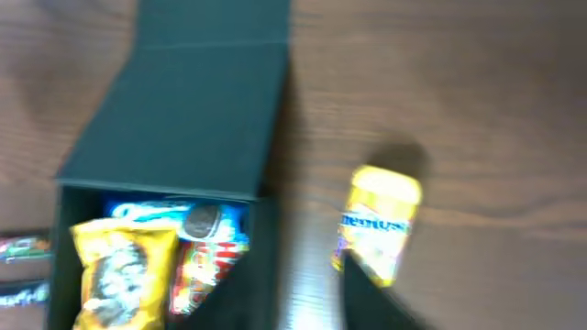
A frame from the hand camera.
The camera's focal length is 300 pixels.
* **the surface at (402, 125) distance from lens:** 11 in
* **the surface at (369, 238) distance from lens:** 9 in
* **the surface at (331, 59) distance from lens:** 12 in
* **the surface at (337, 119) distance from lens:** 12 in
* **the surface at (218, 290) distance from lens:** 3 in
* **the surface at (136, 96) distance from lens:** 12 in
